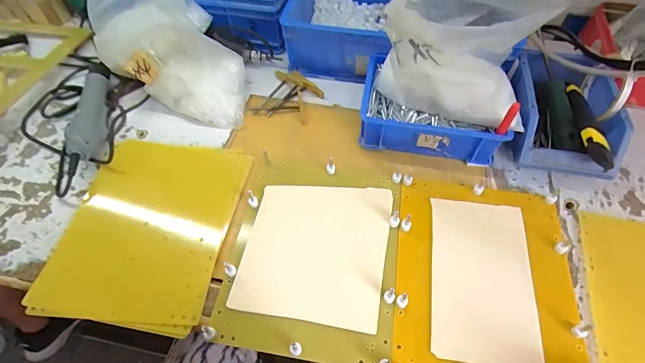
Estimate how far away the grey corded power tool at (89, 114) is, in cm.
53.7
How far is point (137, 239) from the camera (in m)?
0.439
